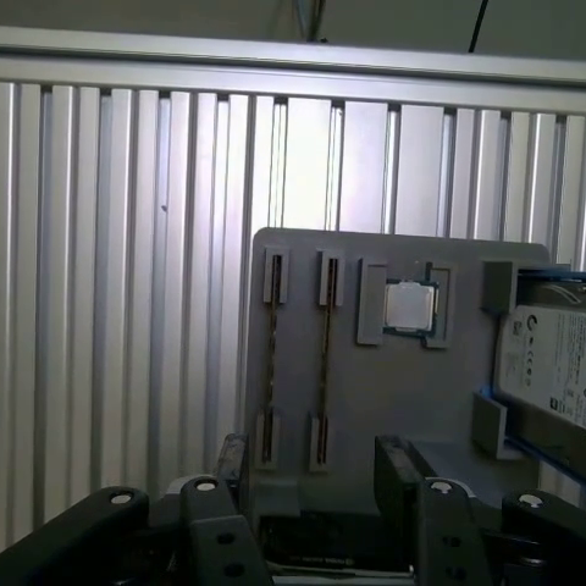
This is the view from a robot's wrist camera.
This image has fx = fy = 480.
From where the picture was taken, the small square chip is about 32.4 cm away.
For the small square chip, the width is 3.3 cm.
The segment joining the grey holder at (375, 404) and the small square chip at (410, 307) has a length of 7.2 cm.
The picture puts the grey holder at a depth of 33.5 cm.
